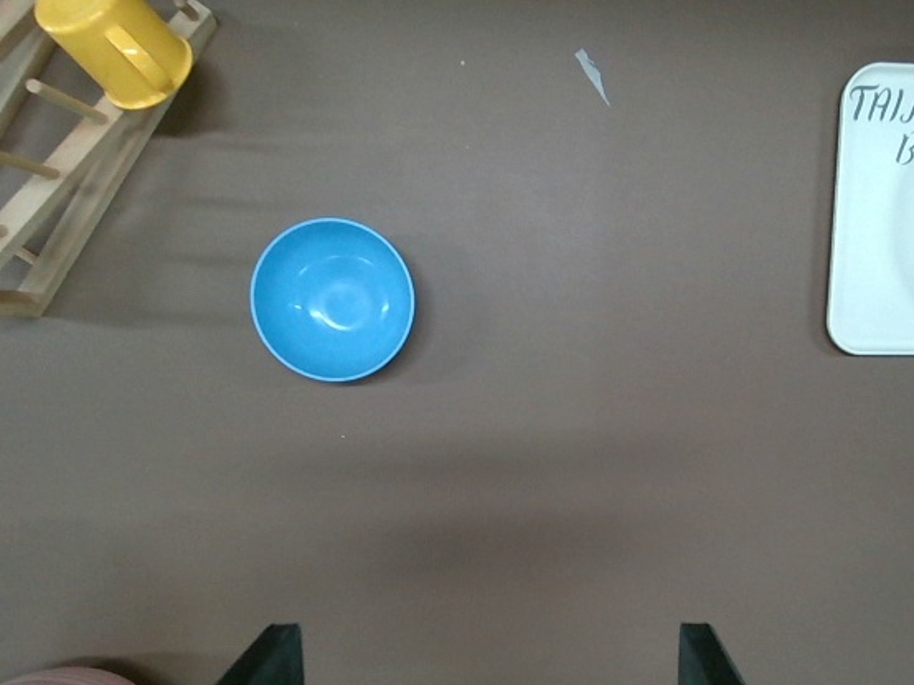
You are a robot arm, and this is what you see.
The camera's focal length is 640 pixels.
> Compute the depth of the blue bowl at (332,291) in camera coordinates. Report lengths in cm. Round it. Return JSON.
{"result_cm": 57}
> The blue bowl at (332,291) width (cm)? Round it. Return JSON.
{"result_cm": 13}
